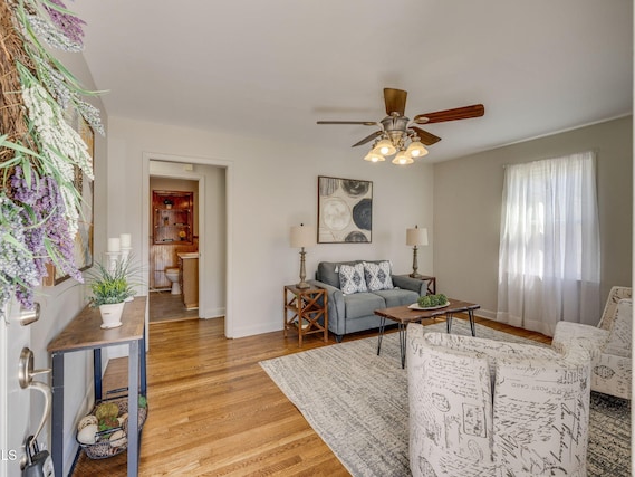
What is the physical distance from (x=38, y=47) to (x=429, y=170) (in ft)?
19.0

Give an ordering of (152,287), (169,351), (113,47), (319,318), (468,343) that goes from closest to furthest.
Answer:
(468,343) → (113,47) → (169,351) → (319,318) → (152,287)

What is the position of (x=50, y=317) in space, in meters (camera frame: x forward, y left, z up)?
(1.52, 1.38, -0.41)

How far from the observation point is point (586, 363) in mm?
1254

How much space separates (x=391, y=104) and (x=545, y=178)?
2.97m

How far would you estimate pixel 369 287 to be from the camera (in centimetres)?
432

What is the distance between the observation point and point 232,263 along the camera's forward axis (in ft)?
12.7

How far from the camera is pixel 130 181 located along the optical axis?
11.0 ft

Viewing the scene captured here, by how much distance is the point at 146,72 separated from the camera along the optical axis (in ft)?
7.70

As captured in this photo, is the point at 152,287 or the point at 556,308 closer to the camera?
the point at 556,308

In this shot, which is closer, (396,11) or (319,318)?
(396,11)

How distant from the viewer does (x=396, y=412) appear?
7.28 ft

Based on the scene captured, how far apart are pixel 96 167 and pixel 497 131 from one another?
14.5ft

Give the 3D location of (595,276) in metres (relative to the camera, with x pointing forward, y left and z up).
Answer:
(3.53, -3.28, -0.45)

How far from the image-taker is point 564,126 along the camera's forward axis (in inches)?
143

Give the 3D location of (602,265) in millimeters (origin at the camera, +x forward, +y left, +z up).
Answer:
(3492, -3319, -313)

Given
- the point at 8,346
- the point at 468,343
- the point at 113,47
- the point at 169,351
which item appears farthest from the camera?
the point at 169,351

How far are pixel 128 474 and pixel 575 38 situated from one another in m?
3.70

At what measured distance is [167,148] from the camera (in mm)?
3520

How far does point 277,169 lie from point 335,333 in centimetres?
235

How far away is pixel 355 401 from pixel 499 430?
1308 mm

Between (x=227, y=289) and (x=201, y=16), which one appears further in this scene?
(x=227, y=289)

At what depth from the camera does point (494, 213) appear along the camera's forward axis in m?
4.62
